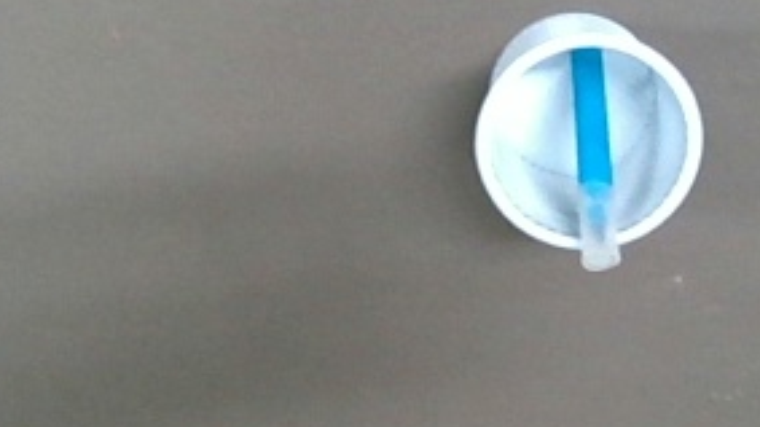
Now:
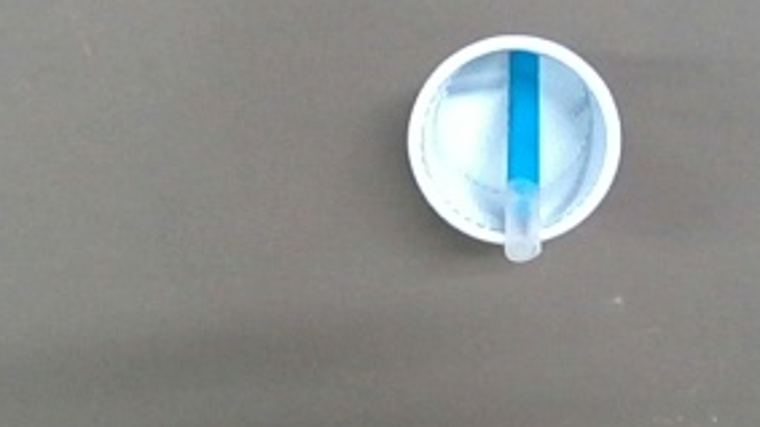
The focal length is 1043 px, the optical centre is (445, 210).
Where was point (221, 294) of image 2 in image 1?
[266, 281]
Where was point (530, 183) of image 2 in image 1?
[604, 186]
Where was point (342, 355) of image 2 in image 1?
[393, 340]
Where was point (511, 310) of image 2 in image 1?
[568, 291]
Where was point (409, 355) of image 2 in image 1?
[463, 339]
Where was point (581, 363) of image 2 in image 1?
[639, 343]
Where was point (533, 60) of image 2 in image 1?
[599, 44]
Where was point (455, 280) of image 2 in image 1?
[510, 263]
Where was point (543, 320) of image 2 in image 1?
[601, 301]
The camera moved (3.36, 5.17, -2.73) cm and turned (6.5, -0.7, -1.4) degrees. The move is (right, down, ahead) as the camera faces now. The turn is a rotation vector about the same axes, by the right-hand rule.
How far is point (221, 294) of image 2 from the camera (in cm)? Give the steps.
Same point in image 1: (266, 281)
Lens distortion: small
With the camera's turn undone = (266, 281) rotated by (-6.5, 0.7, 1.4) degrees = (274, 397)
Shift in y = 397 - 294 = 103 px
Pixels from centre = 397 - 210 = 187 px
Depth = (focal length * move down - pixels from centre * move ahead) / shift = (1043 * 5.17 - 187 * (-2.73)) / 103 = (5392.31 - (-510.51)) / 103 = 5902.82 / 103 = 57.3 cm
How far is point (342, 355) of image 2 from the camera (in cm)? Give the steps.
Same point in image 1: (393, 340)
Lens distortion: small
With the camera's turn undone = (393, 340) rotated by (-6.5, 0.7, 1.4) degrees = (400, 461)
Shift in y = 461 - 355 = 106 px
Pixels from centre = 461 - 210 = 251 px
Depth = (focal length * move down - pixels from centre * move ahead) / shift = (1043 * 5.17 - 251 * (-2.73)) / 106 = (5392.31 - (-685.23)) / 106 = 6077.54 / 106 = 57.3 cm
